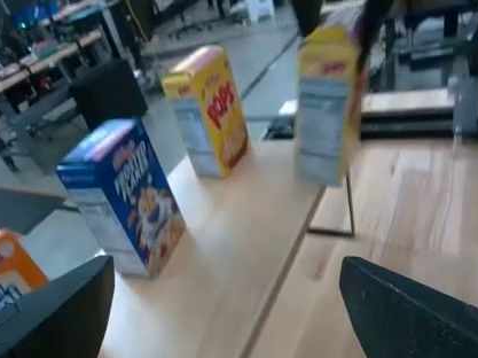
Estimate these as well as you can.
Prompt: Is the blue cereal box at x=110, y=171 lost if only the left half of the frame is kept?
Response: no

Prompt: To keep the blue cereal box at x=110, y=171 in view, which half of the photo should you cover, the right or left?
Response: right

